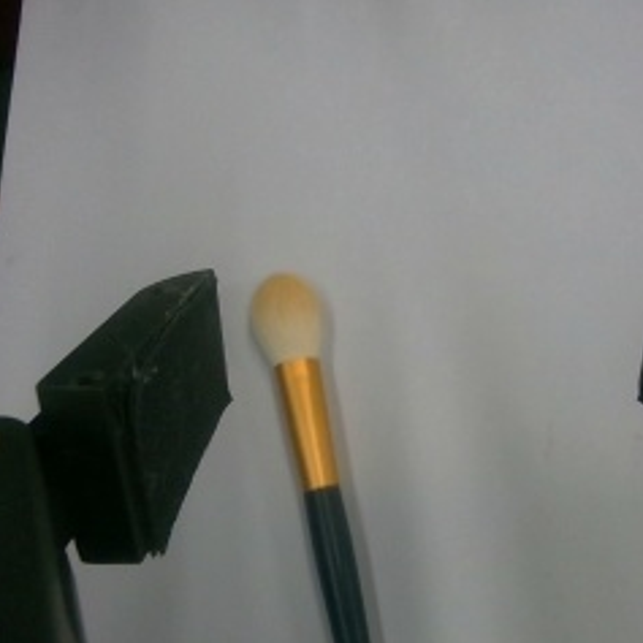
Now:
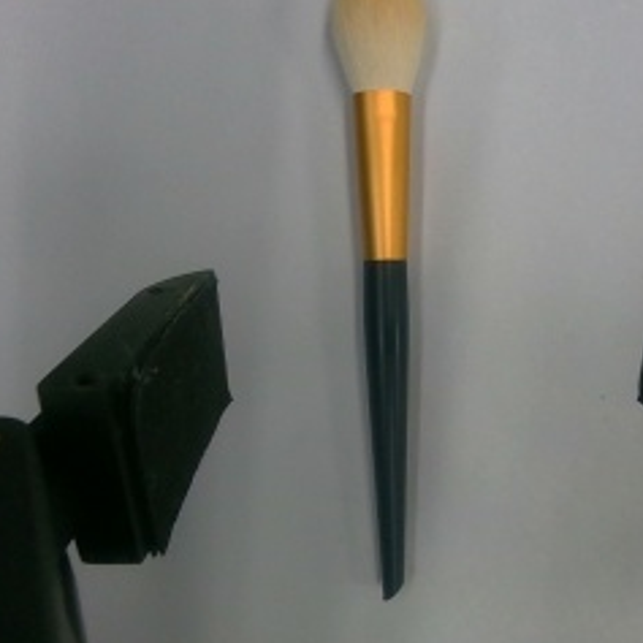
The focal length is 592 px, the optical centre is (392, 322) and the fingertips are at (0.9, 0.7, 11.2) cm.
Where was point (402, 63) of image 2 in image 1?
[307, 337]
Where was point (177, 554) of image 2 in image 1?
out of view
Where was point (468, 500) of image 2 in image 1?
out of view
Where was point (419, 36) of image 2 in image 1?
[316, 318]
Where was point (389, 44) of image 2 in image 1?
[294, 327]
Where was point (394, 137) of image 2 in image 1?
[311, 390]
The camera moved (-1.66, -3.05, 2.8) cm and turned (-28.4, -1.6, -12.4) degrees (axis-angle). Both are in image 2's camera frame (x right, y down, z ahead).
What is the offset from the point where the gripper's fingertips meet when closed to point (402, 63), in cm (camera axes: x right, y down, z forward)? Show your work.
In image 1: (307, 337)
Lens distortion: small
With the camera's turn undone = (307, 337) rotated by (28.4, 1.6, 12.4) degrees = (348, 4)
Parallax in y = 4 − 63 = -59 px
Pixels from centre = 4 − 322 = -318 px
Depth = (focal length × move down − pixels from centre × move ahead) ÷ parallax = (592 × (-3.05) − (-318) × 2.8) ÷ (-59) = (-1805.6 − (-890.4)) ÷ (-59) = -915.2 ÷ (-59) = 15.5 cm
Right of the camera = (x − centre x) × depth ÷ focal length = (402 − 392) × 15.5 ÷ 592 = 0.3 cm
Down from the camera = (y − centre y) × depth ÷ focal length = (63 − 322) × 15.5 ÷ 592 = -6.8 cm
From the fingertips = (right, down, depth) − fingertips = (0.3, -6.8, 15.5) − (0.9, 0.7, 11.2) = (-0.6, -7.5, 4.3) cm
Between the fingers? no
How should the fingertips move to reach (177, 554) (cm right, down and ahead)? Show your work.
In image 1: out of view, so can't triangulate
Depth ≈ 18.0 cm
Right of the camera = (x − centre x) × depth ÷ focal length = (177 − 392) × 18.0 ÷ 592 = -6.5 cm
Down from the camera = (y − centre y) × depth ÷ focal length = (554 − 322) × 18.0 ÷ 592 = 7.1 cm
From the fingertips = (right, down, depth) − fingertips = (-6.5, 7.1, 18.0) − (0.9, 0.7, 11.2) = (-7.4, 6.4, 6.8) cm
Between the fingers? no
